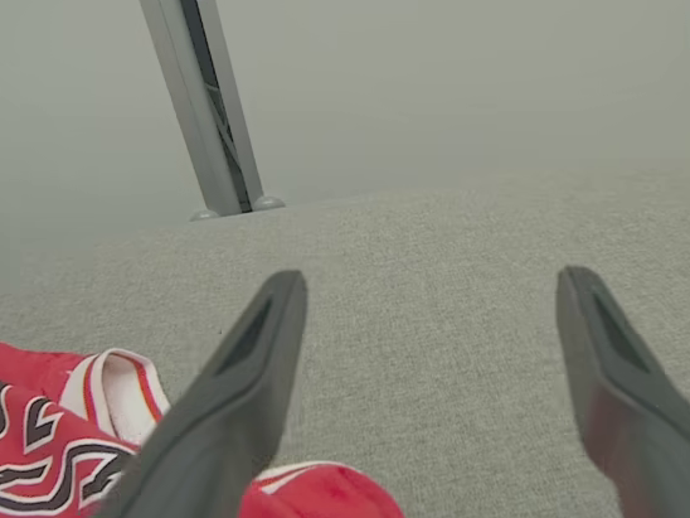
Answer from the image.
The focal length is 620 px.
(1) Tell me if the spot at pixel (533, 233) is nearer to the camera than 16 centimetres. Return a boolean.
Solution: False
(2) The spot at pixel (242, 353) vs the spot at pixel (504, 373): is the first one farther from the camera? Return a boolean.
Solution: False
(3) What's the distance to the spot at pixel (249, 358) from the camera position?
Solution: Maybe 8.6 centimetres.
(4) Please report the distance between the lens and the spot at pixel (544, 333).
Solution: About 27.0 centimetres from the camera.
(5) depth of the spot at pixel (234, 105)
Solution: It's 70.3 centimetres away.
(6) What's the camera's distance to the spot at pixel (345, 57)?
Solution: The spot at pixel (345, 57) sits about 67.7 centimetres away.
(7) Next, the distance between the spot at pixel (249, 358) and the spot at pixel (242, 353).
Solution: Around 0.2 centimetres, point to point.
